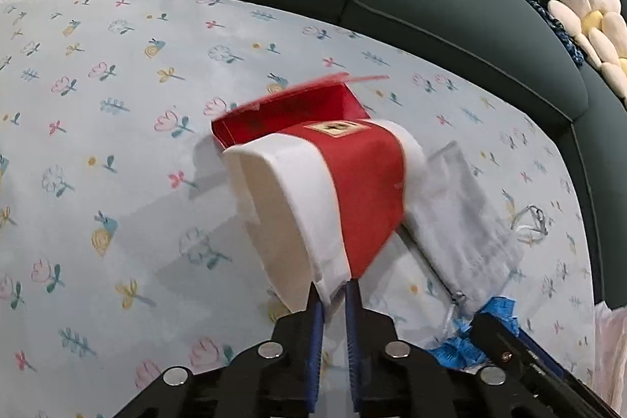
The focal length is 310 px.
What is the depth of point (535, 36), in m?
0.573
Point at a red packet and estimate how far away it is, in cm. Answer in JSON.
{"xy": [322, 99], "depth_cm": 18.4}
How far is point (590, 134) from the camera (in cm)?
60.5
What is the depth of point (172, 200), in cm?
14.3
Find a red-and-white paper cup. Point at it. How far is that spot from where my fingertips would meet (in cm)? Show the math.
Where the fingertips would meet: at (333, 290), depth ≈ 13.1 cm
Red-and-white paper cup: at (322, 194), depth ≈ 10.5 cm
Ahead = object depth - fingertip depth = 10.5 - 13.1 = -2.6 cm
Right of the fingertips ≈ -0.4 cm
Down from the fingertips ≈ -4.0 cm
Straight-line distance = √(ahead² + right² + down²) = √((-2.6)² + (-0.4)² + (-4.0)²) = 4.8 cm
